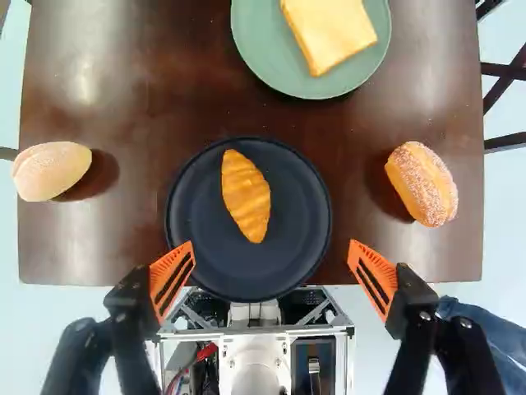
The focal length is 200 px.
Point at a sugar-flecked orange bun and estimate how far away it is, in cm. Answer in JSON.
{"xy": [422, 183], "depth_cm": 27.8}
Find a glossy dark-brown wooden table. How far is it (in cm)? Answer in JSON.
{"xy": [123, 222], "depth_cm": 31.7}
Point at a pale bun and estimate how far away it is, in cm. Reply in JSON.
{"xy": [51, 170], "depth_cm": 26.3}
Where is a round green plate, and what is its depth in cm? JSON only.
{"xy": [256, 58], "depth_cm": 31.1}
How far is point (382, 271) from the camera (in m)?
0.133
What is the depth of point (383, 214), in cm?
33.4
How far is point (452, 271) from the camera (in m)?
0.341
